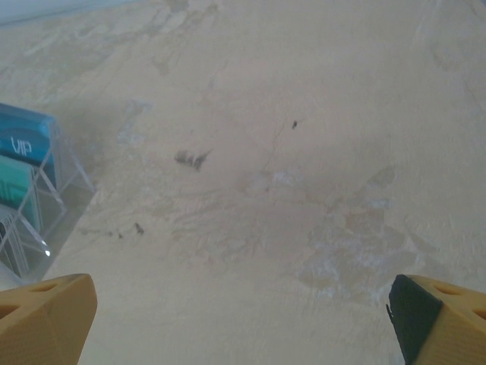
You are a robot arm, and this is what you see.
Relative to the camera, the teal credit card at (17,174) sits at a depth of 218 millimeters.
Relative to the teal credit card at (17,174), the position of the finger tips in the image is lower.
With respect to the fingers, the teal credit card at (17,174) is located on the left.
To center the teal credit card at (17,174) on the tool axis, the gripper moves 167 millimeters to the left and 22 millimeters down.
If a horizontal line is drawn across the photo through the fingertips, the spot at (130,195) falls above it.
